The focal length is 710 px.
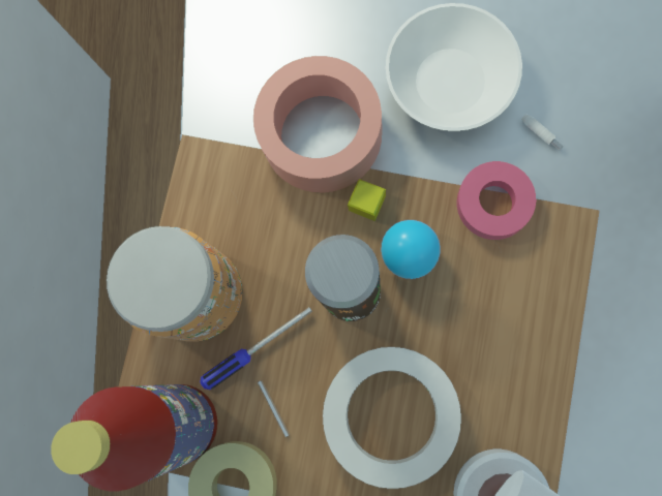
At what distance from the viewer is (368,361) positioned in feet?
1.96

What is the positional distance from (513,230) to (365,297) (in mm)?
182

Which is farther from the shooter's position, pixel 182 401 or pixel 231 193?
pixel 231 193

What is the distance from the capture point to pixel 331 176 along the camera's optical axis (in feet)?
1.98

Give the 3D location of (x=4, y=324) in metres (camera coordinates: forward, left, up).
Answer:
(0.992, 0.448, -0.106)

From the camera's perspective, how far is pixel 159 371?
25.01 inches

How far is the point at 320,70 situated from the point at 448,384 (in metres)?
0.29

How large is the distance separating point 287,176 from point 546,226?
0.24 m

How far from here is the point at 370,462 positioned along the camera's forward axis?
58.4 centimetres

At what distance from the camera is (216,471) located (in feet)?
1.96

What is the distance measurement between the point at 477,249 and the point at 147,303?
0.944 feet

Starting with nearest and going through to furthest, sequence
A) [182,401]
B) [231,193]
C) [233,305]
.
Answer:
1. [182,401]
2. [233,305]
3. [231,193]

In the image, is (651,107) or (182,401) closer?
(182,401)

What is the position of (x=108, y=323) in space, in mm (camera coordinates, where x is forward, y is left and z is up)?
(1302, 404, -138)

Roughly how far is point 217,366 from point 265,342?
45mm

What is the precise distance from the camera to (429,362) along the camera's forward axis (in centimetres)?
59.4

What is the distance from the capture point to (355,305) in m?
0.50

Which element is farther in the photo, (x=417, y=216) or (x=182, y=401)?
(x=417, y=216)

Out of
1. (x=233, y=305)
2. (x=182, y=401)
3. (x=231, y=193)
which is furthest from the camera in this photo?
(x=231, y=193)

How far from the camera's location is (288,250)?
645mm

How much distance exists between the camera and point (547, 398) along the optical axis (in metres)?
0.60

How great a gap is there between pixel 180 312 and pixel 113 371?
0.82 m

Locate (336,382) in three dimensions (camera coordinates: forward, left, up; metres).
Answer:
(0.598, -0.005, -0.113)
